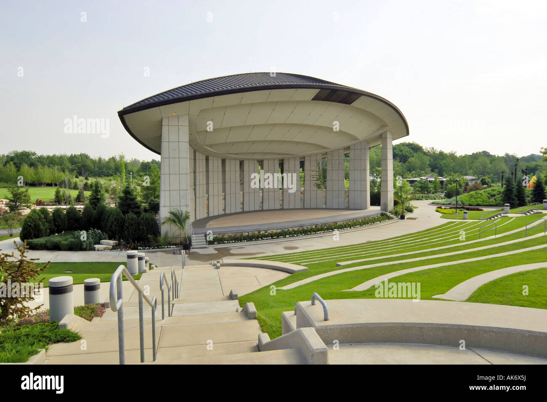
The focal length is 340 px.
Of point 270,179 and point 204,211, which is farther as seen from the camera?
point 270,179

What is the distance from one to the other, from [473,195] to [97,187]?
61.6m

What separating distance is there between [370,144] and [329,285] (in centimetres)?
3841

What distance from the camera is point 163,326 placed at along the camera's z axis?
746 centimetres

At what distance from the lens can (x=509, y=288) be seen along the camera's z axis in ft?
26.6

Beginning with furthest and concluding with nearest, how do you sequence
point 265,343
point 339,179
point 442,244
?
1. point 339,179
2. point 442,244
3. point 265,343

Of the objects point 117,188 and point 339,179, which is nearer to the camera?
point 339,179

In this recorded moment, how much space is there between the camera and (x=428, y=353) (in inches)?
198

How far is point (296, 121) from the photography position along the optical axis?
105 feet

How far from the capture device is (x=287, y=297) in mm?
10047

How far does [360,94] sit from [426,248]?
16155 mm

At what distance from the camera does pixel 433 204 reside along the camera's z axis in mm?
64188

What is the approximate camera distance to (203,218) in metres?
36.8

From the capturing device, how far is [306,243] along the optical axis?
26297 millimetres

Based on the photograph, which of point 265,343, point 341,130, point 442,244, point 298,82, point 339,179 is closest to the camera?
point 265,343

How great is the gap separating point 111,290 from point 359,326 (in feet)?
12.0

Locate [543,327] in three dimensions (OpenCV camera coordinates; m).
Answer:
(4.00, 1.87, 5.08)

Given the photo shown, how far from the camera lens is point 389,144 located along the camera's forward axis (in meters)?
41.1

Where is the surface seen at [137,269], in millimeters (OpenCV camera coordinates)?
(-6215, 3122, 15695)

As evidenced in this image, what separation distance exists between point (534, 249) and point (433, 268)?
18.3 feet

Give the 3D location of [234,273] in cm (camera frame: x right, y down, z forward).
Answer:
(-174, 324, 1524)
